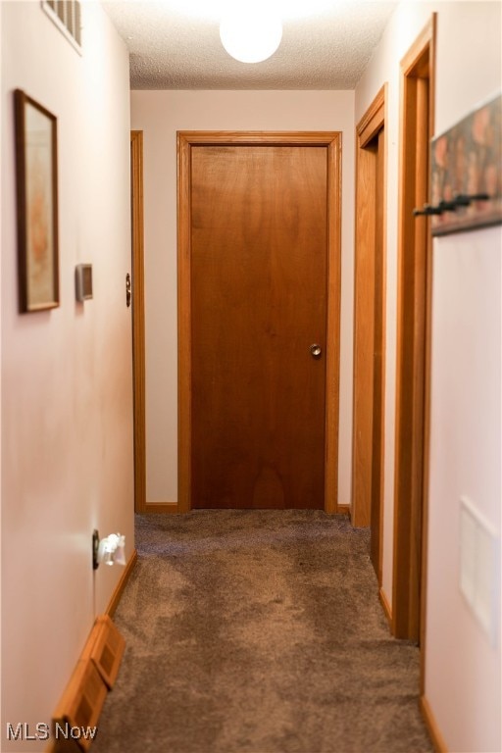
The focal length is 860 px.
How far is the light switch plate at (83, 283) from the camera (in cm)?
268.4
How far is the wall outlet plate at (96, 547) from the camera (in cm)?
294.5
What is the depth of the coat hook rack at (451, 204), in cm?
204.5
